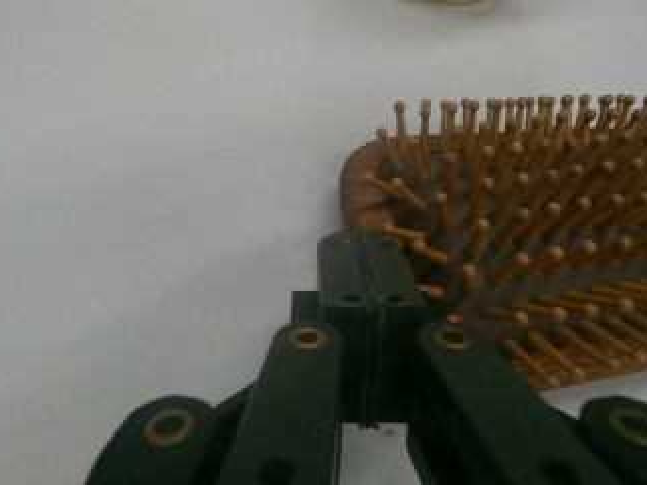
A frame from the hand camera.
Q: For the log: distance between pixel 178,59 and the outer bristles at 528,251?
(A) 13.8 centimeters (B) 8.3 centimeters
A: (A) 13.8 centimeters
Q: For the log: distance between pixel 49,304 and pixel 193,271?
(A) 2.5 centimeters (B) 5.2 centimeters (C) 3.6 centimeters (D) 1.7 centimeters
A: (C) 3.6 centimeters
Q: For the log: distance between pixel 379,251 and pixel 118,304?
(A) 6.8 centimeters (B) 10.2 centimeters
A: (A) 6.8 centimeters
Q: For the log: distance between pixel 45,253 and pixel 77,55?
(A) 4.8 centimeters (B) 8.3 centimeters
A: (B) 8.3 centimeters
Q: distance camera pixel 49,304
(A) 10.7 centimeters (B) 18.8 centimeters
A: (A) 10.7 centimeters
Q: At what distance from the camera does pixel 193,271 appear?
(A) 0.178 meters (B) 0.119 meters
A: (B) 0.119 meters
